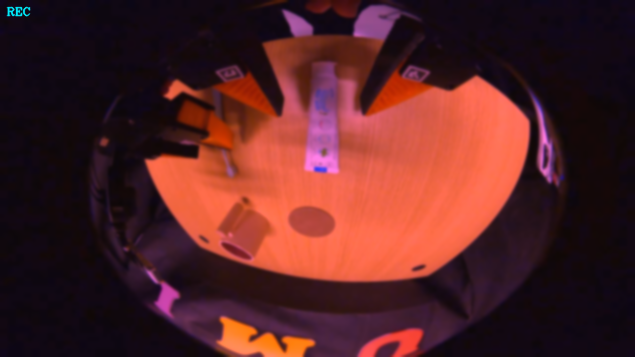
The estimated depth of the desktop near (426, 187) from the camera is 259 mm.
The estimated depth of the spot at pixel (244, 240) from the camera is 294 mm.
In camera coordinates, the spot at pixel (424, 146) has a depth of 223 mm.
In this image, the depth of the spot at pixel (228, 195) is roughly 357 mm.
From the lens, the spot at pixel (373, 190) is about 280 mm away.
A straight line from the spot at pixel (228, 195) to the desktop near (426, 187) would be 452 mm long.
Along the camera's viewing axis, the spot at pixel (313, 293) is 465 mm out.
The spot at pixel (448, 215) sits 282 mm from the camera.
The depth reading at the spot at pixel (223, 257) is 610 mm.
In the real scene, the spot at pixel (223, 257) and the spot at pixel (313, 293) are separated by 490 mm, point to point.
